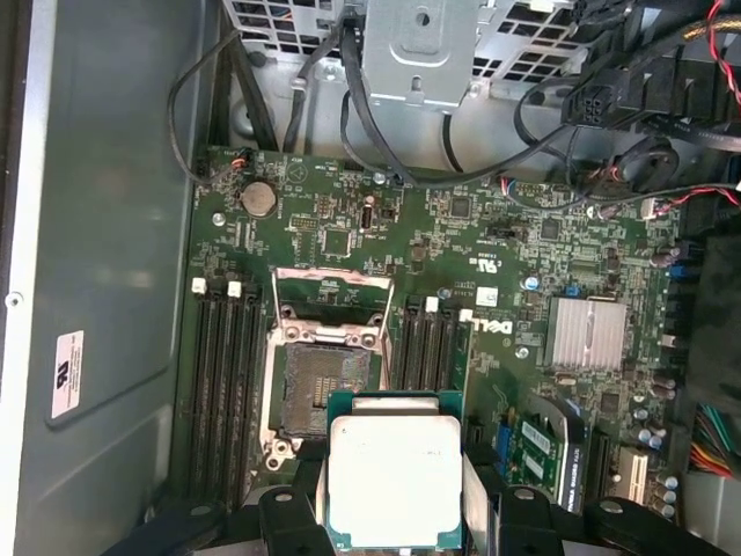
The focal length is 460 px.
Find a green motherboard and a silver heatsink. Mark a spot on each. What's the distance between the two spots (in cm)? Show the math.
Green motherboard: pixel (507, 277), depth ~ 29.2 cm
Silver heatsink: pixel (585, 327), depth ~ 28.4 cm
Difference across the image ~ 5.6 cm
Depth difference = 29.2 - 28.4 = 0.8 cm
Total distance = sqrt(difference across the image**2 + depth difference**2) = sqrt(5.6**2 + 0.8**2) = 5.7 cm
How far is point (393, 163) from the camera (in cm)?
24.7
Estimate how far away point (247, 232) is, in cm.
28.3
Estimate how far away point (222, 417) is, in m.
0.28
